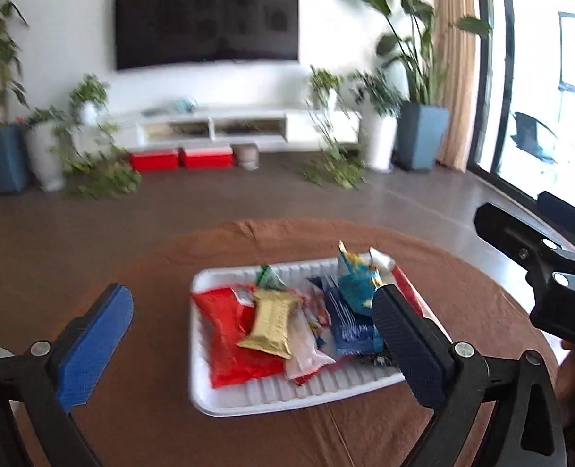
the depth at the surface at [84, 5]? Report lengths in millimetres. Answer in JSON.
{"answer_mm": 1188}
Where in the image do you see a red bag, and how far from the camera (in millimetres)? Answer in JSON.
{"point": [228, 326], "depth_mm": 251}
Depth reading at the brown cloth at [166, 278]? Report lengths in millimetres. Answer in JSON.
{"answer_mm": 355}
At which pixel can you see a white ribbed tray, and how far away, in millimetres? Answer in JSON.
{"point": [260, 405], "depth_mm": 202}
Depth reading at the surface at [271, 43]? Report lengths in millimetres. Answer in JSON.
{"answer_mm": 1700}
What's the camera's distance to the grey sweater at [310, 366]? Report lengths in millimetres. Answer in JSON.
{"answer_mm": null}
